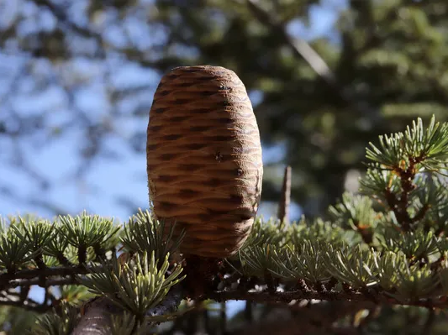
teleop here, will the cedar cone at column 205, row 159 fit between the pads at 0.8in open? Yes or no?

no

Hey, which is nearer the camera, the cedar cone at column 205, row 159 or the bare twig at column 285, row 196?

the cedar cone

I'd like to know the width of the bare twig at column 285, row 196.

5mm

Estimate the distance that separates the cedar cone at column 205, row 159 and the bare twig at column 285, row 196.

126mm

